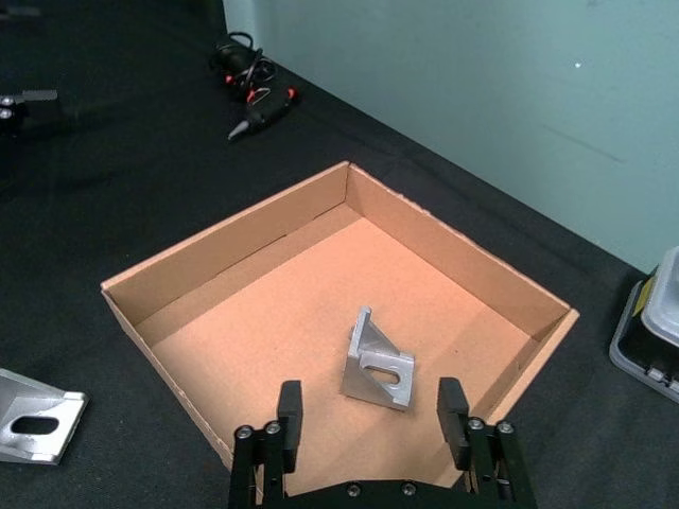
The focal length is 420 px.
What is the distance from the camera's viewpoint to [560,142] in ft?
1.987

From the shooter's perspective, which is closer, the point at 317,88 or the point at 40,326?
the point at 40,326

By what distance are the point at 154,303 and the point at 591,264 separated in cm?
33.7

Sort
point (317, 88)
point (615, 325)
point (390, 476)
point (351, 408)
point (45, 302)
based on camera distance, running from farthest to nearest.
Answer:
1. point (317, 88)
2. point (615, 325)
3. point (45, 302)
4. point (351, 408)
5. point (390, 476)

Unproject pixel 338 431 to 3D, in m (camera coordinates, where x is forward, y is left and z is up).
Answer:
(0.229, 0.000, -0.097)

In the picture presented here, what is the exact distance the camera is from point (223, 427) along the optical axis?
0.224 meters

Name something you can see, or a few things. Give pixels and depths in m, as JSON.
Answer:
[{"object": "small silver-grey metal angle iron", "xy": [377, 366], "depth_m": 0.251}]

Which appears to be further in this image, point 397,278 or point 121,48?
point 121,48

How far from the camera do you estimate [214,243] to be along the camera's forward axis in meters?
0.278

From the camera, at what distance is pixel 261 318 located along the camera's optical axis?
0.274 m

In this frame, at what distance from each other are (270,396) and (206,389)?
3.6cm

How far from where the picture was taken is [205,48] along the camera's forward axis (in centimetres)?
56.2

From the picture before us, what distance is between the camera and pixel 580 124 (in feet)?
1.882

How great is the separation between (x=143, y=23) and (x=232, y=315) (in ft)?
1.804

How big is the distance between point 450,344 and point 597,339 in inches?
4.32

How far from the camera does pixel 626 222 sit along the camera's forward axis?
1.933 feet

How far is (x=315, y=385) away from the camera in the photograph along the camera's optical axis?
0.246 meters

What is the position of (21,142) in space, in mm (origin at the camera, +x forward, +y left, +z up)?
(379, 290, 103)
